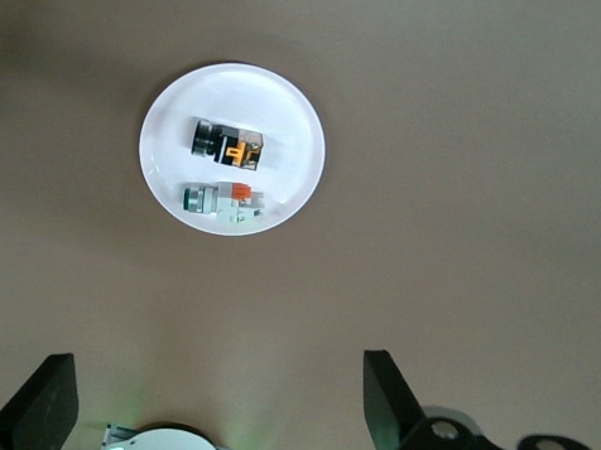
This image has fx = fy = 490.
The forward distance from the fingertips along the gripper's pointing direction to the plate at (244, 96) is 32.5 cm.
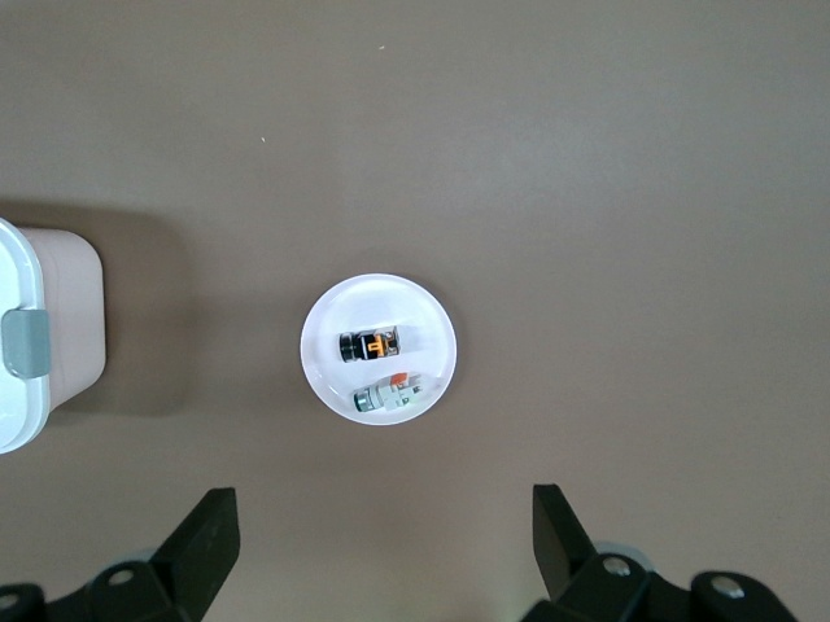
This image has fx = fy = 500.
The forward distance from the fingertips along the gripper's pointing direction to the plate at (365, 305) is 43.8 cm.
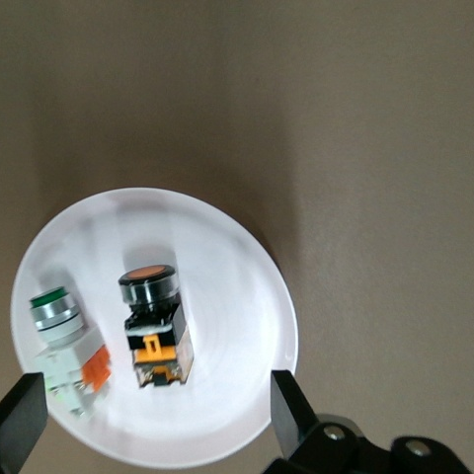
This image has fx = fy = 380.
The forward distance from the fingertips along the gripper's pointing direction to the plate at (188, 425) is 8.4 cm.
